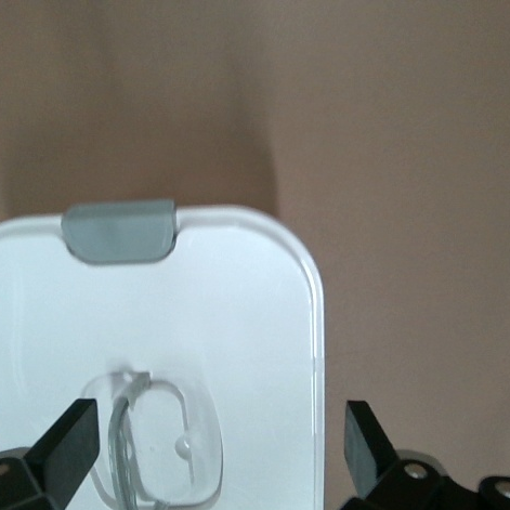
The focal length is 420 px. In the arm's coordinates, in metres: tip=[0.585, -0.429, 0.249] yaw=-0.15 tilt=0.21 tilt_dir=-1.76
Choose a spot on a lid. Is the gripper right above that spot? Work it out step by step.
Lid: pixel (183, 313)
Going straight down, the gripper lands at: (232, 318)
Gap right in the image: about -0.030 m
Gap up in the image: about 0.004 m
Image right, in the arm's axes = (cos(yaw), sin(yaw)) = (cos(-0.15), sin(-0.15)) = (0.989, -0.149)
Image up, in the arm's axes = (-sin(yaw), cos(yaw)) = (0.149, 0.989)
Move = gap right * image right + gap up * image up = -0.030 * (0.989, -0.149) + 0.004 * (0.149, 0.989) = (-0.029, 0.008) m
Target = tip + move = (0.585, -0.429) + (-0.029, 0.008) = (0.556, -0.421) m
Distance to move = sqrt((-0.029)^2 + 0.008^2) = 0.030 m
Lined up (within 0.02 m)? 0.030 >= 0.02, so no
